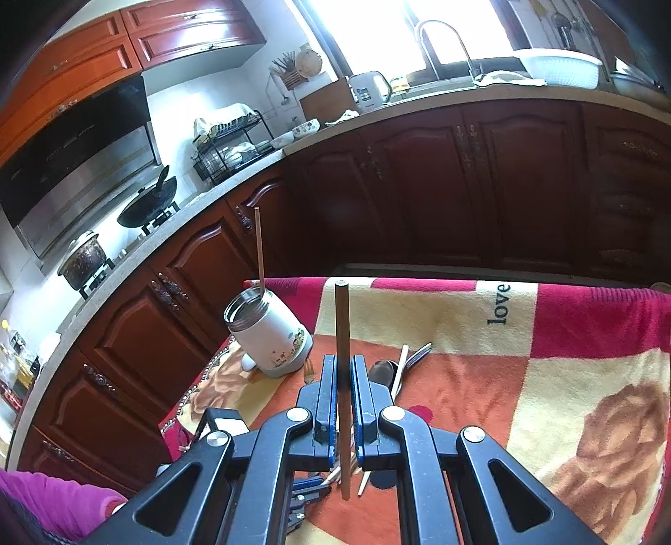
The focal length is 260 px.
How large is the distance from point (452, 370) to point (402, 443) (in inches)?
10.16

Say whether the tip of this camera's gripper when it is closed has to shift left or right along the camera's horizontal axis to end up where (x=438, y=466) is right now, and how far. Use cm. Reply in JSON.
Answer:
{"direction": "right", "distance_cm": 2.5}

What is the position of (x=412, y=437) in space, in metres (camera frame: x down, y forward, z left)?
(0.042, 0.066, -0.022)

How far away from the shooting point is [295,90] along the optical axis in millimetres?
1296

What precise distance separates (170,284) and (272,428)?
912mm

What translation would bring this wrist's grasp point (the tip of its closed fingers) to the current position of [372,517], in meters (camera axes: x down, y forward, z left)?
(0.195, 0.067, -0.036)

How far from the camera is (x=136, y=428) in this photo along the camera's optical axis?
0.653 m

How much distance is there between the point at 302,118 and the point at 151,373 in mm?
1687

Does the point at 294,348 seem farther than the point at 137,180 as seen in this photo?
No

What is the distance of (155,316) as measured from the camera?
2.423ft

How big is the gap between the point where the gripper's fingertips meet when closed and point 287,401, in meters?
0.277

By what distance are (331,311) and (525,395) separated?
1.058 feet

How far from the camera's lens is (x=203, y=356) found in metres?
0.898

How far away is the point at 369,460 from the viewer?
6.7cm

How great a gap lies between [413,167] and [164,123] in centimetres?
142.5

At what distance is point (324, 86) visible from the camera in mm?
1188

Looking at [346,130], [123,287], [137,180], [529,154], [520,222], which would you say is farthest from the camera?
[137,180]

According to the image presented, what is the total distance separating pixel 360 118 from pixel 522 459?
103.3 centimetres

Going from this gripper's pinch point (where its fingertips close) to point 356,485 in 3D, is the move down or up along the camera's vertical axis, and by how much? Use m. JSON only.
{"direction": "down", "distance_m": 0.174}

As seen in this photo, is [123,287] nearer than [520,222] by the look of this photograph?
Yes

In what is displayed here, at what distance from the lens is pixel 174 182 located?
0.881 m

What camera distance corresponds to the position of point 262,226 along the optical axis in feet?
3.503

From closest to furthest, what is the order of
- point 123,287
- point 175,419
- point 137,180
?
point 175,419 → point 123,287 → point 137,180

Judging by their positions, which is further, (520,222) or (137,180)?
(137,180)

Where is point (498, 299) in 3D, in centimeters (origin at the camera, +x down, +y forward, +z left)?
(0.3, 28.0, -20.2)

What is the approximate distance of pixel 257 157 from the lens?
1.332 m

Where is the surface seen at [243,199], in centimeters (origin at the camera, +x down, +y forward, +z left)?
(-40.6, 96.8, 39.2)
